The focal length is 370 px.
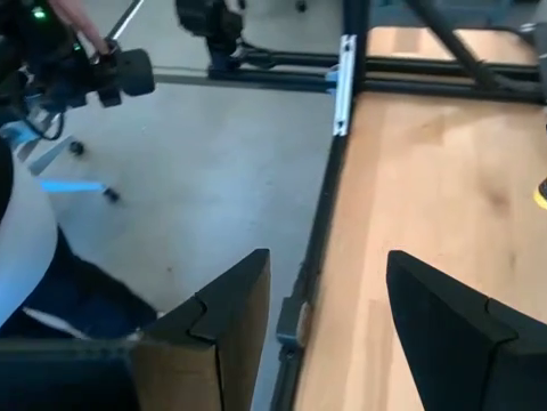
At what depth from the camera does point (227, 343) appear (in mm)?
64

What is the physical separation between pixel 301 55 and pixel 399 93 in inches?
7.82

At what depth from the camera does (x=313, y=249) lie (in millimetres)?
503

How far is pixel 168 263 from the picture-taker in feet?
4.90

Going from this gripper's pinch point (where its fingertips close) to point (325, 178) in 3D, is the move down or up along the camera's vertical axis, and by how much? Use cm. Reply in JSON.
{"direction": "up", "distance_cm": 5.9}

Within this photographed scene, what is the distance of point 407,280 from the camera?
0.286 feet

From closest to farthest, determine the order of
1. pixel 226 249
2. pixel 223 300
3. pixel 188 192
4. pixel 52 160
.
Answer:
pixel 223 300, pixel 226 249, pixel 188 192, pixel 52 160

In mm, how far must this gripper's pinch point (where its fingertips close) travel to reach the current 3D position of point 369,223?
421

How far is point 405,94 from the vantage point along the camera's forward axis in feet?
2.06

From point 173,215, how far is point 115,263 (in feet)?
0.97

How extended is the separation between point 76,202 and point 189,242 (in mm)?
614

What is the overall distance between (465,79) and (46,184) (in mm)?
1698

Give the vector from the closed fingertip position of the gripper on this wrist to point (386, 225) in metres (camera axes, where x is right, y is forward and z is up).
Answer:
(0.140, 0.397, -0.010)

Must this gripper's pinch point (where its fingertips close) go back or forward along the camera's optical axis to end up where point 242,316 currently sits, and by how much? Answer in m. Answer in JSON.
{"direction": "back", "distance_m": 0.036}

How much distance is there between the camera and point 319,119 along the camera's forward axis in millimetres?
1772

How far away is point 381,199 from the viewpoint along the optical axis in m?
0.53

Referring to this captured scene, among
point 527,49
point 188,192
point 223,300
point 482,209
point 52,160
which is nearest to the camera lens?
point 223,300

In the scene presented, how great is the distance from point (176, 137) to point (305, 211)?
0.79 meters

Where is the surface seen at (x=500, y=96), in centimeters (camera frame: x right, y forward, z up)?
(37.2, 57.7, 17.8)

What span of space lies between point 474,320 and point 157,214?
1.65 meters

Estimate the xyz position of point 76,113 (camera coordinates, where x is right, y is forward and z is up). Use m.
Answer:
(-1.069, 2.080, 0.501)

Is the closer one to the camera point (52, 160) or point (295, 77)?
point (295, 77)

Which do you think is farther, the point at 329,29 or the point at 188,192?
the point at 329,29

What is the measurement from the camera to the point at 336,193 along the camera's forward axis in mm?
547

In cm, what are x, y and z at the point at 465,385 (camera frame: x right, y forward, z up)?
(3.5, 6.4, -3.2)

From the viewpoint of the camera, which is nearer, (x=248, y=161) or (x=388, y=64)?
(x=388, y=64)

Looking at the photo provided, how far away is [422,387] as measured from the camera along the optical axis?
8.2 centimetres
